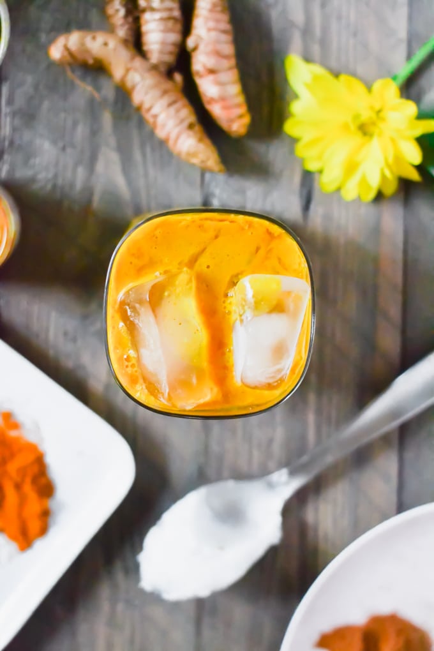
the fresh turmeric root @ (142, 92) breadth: 1.6 cm
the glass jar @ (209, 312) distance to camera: 31.8 cm
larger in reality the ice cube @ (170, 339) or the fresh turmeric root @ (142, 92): the fresh turmeric root
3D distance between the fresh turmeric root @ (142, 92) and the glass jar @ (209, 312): 9.9 cm
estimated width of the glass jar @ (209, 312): 7.9 cm
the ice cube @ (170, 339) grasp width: 2.5 cm
